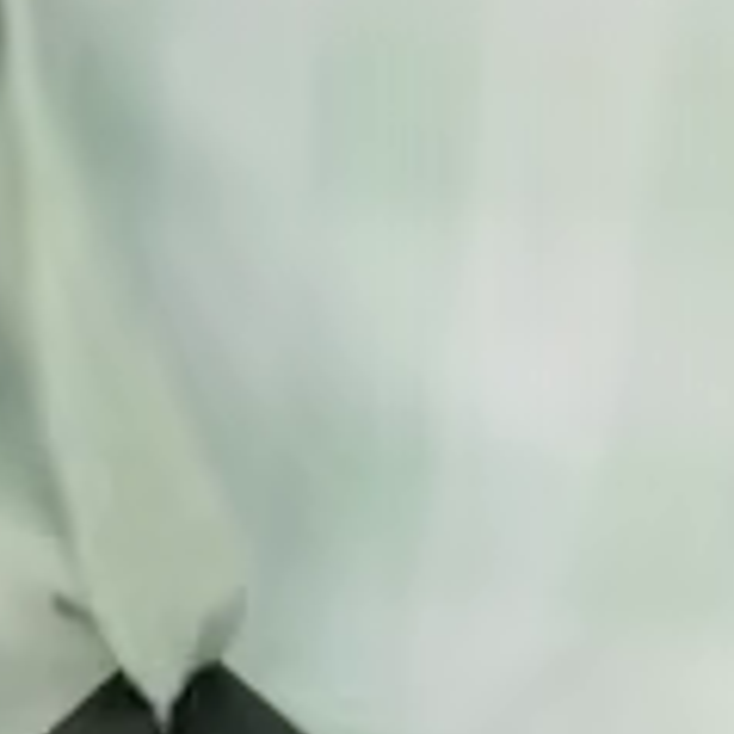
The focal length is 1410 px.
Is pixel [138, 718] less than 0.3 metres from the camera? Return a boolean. True
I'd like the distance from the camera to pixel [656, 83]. Approximately 0.343 metres
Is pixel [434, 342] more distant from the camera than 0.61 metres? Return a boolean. False
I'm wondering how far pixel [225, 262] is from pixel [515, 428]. Approximately 0.086 metres
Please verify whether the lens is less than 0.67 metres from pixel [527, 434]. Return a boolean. True
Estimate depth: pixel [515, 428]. Approximately 0.365 metres
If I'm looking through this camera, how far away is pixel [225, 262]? Approximately 0.373 metres
